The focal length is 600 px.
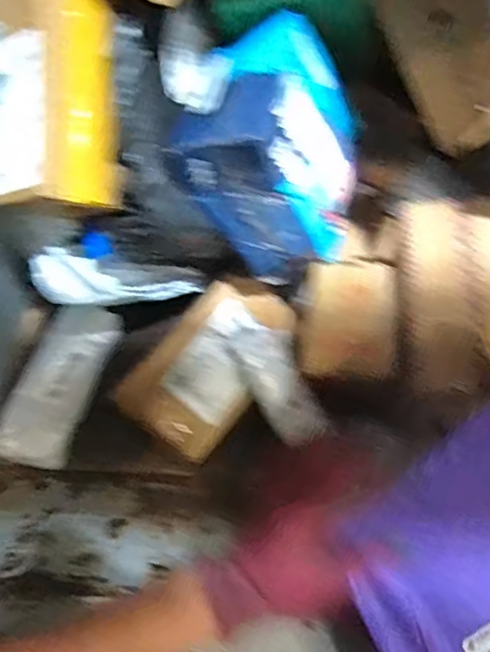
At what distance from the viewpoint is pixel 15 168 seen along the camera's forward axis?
1.742 feet

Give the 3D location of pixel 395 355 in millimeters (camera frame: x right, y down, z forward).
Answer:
(145, 30, 585)

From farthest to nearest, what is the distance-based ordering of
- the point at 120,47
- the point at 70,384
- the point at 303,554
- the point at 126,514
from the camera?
the point at 70,384
the point at 126,514
the point at 120,47
the point at 303,554

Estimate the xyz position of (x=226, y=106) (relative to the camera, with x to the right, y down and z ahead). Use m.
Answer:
(-0.018, -0.201, 0.561)

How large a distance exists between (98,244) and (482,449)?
15.96 inches

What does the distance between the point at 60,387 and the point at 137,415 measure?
12.9cm

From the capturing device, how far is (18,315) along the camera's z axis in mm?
767

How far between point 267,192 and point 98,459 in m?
0.35

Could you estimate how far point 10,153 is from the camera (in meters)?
0.53

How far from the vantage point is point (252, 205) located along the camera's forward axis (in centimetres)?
57.9

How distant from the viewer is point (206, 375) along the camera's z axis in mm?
649

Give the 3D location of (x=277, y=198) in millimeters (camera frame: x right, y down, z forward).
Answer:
(30, -120, 579)

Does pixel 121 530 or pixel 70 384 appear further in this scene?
pixel 70 384

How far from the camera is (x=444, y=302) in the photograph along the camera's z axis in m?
0.56

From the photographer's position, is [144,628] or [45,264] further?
[45,264]

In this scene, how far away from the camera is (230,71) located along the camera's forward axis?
0.58 metres

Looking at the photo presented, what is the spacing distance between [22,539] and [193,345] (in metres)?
0.26

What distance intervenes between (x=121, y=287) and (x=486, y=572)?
1.454 ft

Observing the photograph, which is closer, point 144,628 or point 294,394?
point 144,628

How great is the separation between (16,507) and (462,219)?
0.53 metres

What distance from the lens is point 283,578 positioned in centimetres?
37.2

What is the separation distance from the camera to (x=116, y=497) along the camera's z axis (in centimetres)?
62.6

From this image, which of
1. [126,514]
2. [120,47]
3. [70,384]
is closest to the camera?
[120,47]
